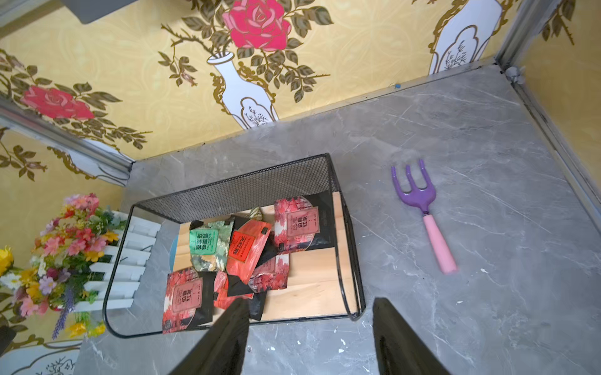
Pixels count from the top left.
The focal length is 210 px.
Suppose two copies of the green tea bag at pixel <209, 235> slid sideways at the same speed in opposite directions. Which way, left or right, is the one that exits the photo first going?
Left.
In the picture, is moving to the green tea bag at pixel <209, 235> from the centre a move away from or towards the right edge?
Away from.
